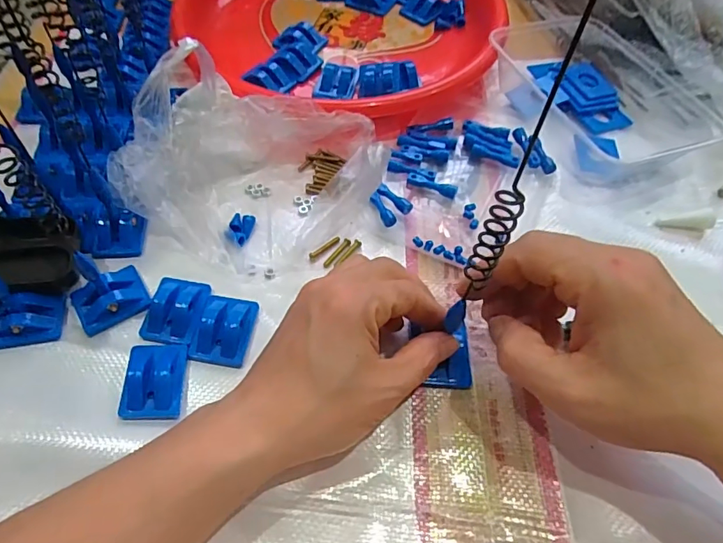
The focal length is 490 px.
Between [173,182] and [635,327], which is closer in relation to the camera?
[635,327]

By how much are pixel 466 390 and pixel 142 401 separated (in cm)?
18.7

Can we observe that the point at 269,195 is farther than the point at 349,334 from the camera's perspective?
Yes

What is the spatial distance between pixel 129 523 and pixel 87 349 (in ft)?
0.44

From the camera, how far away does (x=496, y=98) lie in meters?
0.44

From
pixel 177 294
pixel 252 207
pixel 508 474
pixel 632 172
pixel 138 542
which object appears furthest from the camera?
pixel 632 172

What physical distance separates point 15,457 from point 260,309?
0.16 metres

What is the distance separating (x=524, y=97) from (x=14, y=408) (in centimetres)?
44.0

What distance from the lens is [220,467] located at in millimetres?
204

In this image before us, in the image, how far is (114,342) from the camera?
0.29m

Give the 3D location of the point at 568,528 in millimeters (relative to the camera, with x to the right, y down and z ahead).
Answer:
(102, 128, 254)

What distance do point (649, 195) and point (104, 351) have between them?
402 millimetres

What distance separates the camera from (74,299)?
301mm

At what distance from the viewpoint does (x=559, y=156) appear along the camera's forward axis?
1.323 ft

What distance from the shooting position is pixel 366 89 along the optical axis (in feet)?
1.41

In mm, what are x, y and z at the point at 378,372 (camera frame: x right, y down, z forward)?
(8, 49, 239)

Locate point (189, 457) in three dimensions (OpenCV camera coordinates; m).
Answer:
(-0.075, 0.081, 0.207)

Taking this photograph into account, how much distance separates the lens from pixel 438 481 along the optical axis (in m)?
0.26

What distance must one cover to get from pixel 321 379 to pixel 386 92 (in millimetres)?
293

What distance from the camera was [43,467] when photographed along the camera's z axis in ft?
0.82

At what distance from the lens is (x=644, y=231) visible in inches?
14.43

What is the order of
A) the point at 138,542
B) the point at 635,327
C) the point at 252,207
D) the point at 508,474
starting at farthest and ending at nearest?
1. the point at 252,207
2. the point at 508,474
3. the point at 635,327
4. the point at 138,542

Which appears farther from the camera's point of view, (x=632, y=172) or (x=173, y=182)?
(x=632, y=172)
